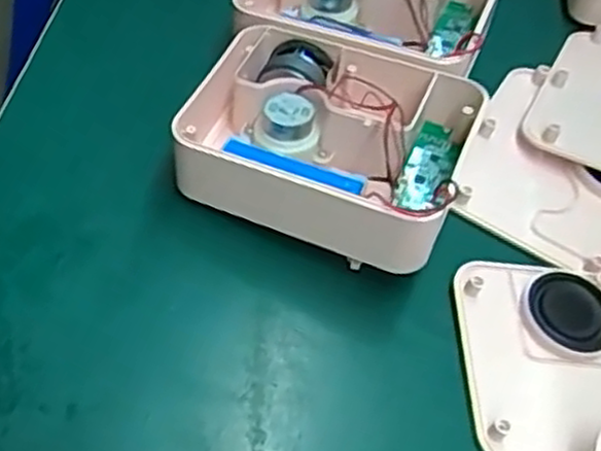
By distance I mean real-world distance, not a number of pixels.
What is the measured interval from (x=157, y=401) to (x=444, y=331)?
134 mm

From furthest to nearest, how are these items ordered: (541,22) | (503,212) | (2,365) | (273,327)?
(541,22) → (503,212) → (273,327) → (2,365)

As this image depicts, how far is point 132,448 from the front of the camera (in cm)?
30.1

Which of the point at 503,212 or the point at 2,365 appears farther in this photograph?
the point at 503,212

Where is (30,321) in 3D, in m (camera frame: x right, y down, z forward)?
(-0.118, 0.043, 0.320)

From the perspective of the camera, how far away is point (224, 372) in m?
0.328

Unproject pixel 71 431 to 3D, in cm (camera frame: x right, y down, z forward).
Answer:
(-9.2, 8.4, 29.9)

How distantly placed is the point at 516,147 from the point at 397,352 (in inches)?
5.90

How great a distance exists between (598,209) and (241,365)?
0.681 ft

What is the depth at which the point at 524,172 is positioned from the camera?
42.9 cm

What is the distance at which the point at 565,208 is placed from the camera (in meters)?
0.419

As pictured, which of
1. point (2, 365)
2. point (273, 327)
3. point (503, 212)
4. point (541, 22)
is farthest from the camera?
point (541, 22)

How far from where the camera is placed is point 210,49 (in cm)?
42.9

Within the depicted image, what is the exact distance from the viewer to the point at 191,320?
343mm

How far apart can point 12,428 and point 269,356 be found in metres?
0.112

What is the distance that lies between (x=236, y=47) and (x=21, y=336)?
7.27 inches

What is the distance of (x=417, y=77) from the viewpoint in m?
0.386

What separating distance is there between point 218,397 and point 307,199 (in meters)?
0.093

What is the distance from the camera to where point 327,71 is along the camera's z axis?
392 millimetres

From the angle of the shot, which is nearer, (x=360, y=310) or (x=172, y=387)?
(x=172, y=387)

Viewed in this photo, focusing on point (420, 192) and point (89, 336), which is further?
point (420, 192)

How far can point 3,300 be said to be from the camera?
32.4cm

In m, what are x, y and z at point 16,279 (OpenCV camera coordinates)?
(-0.129, 0.025, 0.333)
